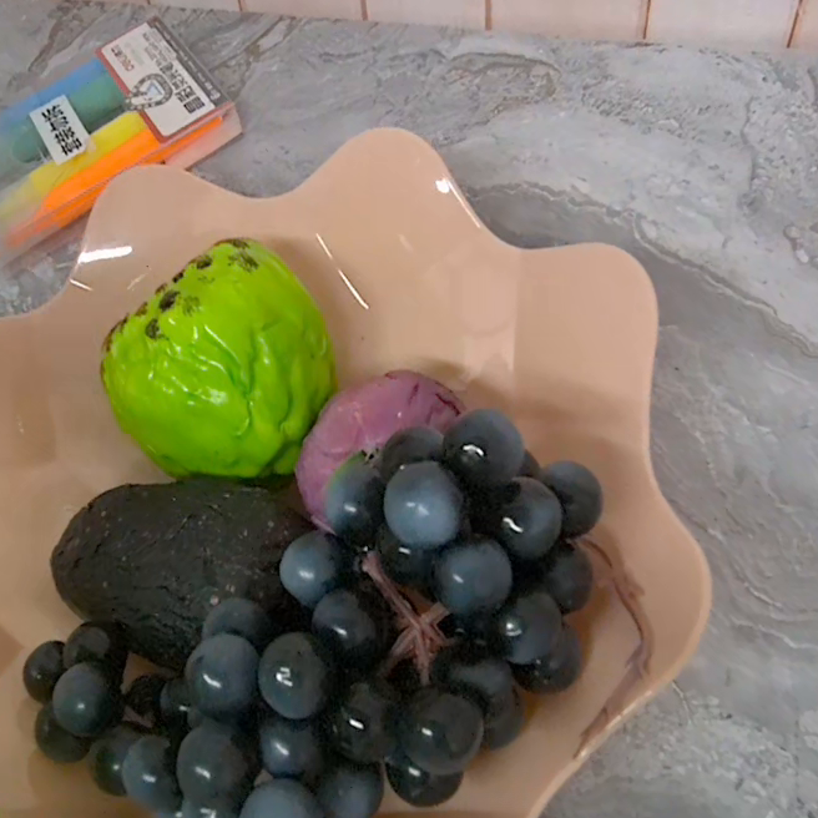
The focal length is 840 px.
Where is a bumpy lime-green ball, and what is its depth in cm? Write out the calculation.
Position in the image: (216, 360)
Edge pixels: (142, 449), (314, 304)
Size in the image = sqrt((314 - 142)**2 + (449 - 304)**2) = 225 px
Physical size ~ 6.9 cm
Distance from the camera = focal length * physical size / size in the image = 840 * 6.9 / 225 = 25.8 cm
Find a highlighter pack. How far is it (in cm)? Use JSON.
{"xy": [134, 106], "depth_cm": 40.7}
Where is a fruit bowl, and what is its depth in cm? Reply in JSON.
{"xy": [533, 329], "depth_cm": 26.7}
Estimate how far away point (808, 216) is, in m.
0.317
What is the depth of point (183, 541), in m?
0.243
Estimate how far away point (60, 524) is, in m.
0.299
